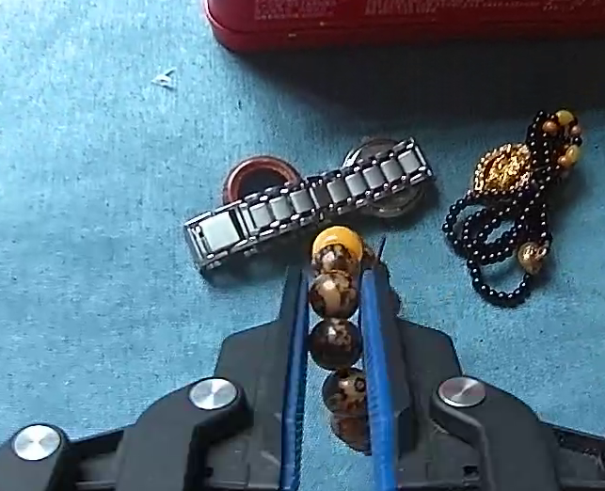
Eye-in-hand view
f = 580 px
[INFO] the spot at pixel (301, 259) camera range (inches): 8
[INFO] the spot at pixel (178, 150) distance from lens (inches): 8
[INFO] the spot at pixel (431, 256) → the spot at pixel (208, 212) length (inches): 3
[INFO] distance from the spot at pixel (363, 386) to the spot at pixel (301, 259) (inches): 4
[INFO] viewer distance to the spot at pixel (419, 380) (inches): 3
